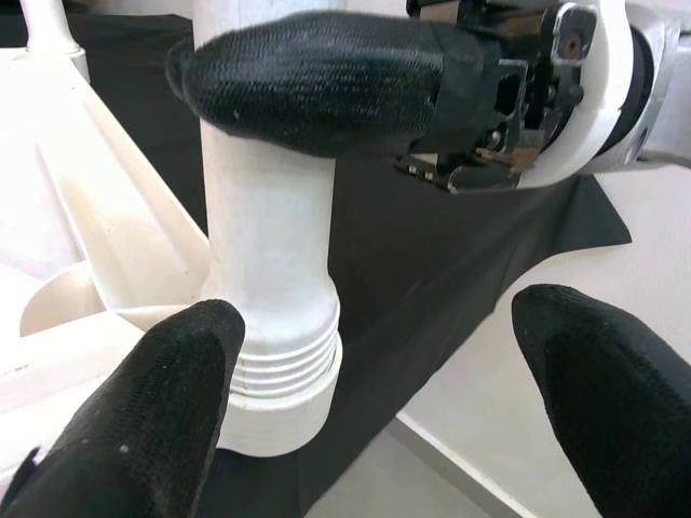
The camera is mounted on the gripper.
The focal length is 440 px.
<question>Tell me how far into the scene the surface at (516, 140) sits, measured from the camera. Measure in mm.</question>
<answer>119 millimeters.</answer>
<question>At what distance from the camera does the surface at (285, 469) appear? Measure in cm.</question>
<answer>21.1 centimeters.</answer>
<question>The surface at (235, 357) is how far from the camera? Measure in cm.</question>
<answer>9.6 centimeters.</answer>
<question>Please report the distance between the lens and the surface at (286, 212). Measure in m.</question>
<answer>0.145 meters.</answer>
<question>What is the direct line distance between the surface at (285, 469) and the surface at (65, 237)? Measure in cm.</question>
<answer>19.7 centimeters.</answer>
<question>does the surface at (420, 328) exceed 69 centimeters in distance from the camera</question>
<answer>No.</answer>
